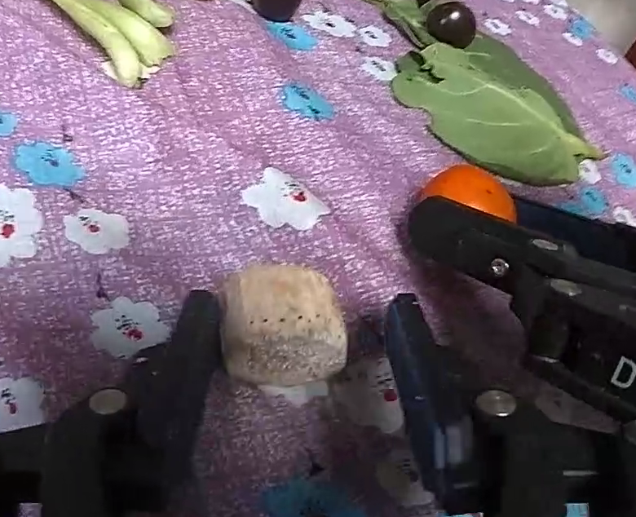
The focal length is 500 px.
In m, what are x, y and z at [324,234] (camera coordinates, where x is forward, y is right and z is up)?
(0.156, 0.002, 0.007)

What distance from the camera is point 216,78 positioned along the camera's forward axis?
178 millimetres

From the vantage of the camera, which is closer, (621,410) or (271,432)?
(621,410)

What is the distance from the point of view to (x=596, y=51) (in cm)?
32.9

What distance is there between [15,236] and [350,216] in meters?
0.105

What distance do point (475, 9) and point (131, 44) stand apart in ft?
0.805

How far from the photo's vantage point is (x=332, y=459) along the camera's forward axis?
0.123m

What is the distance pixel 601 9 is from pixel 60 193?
4.858 feet

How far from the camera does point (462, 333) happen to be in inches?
6.17

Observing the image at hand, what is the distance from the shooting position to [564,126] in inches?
9.93

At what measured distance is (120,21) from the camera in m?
0.163

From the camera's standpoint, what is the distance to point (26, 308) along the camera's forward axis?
11.3 cm

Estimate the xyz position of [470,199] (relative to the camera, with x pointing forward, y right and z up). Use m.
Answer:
(0.155, 0.049, 0.018)

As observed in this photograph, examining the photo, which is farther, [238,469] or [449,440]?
[238,469]

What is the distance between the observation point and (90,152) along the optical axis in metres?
0.143

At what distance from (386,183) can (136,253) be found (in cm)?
9.2

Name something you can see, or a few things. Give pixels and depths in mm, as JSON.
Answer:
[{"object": "pale tan chunk", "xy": [284, 325], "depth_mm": 112}]

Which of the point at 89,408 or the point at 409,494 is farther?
the point at 409,494
